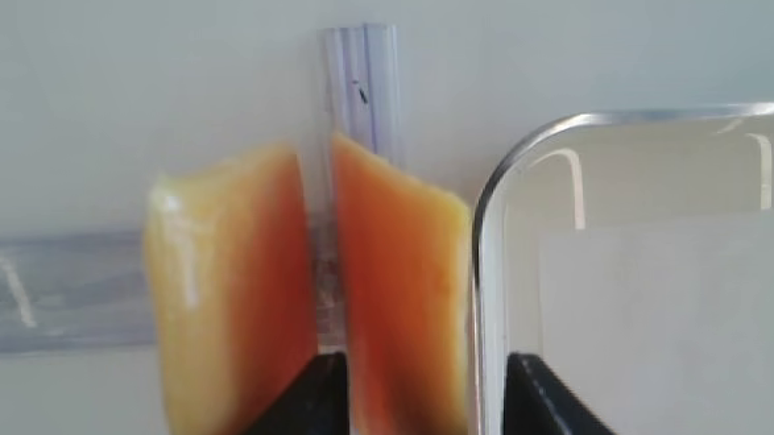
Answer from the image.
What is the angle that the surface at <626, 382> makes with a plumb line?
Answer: About 89°
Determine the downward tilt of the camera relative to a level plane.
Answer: About 75°
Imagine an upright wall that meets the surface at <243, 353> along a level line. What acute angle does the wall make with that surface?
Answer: About 2°
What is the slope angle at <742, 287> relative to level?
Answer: About 0°
